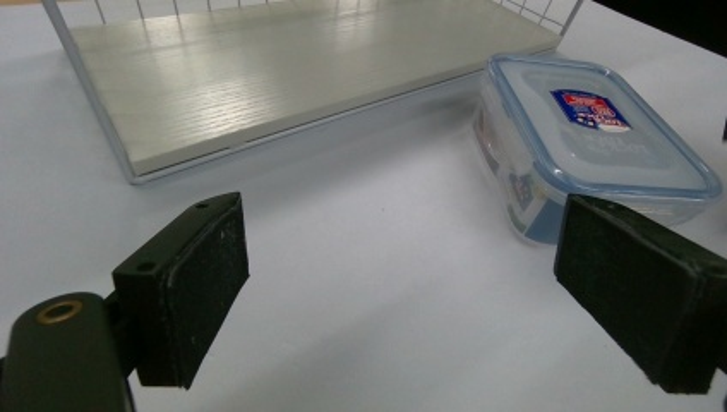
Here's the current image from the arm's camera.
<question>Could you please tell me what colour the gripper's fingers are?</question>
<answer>The gripper's fingers are black.</answer>
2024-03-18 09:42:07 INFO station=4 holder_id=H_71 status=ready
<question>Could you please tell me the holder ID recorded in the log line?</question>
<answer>The recorded holder ID is H_71.</answer>
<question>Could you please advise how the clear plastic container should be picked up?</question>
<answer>Gently, by its opposite sides.</answer>
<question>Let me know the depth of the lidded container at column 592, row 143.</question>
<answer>The lidded container at column 592, row 143 sits 181mm from the camera.</answer>
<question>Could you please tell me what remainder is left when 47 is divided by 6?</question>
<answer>A remainder of 5.</answer>
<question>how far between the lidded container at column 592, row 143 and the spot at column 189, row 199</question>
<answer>As the crow flies, the lidded container at column 592, row 143 to the spot at column 189, row 199 is 205mm.</answer>
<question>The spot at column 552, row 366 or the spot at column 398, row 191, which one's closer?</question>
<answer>Checking the spot at column 398, row 191 against the spot at column 552, row 366, the one with less depth is the spot at column 552, row 366.</answer>
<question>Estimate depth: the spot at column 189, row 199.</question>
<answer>The camera is separated from the spot at column 189, row 199 by 194mm.</answer>
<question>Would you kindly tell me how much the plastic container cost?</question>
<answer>I'm sorry, but I can't tell its price from the photo.</answer>
